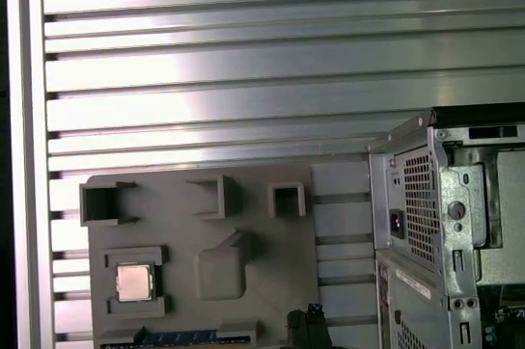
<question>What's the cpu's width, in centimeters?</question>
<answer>3.4</answer>
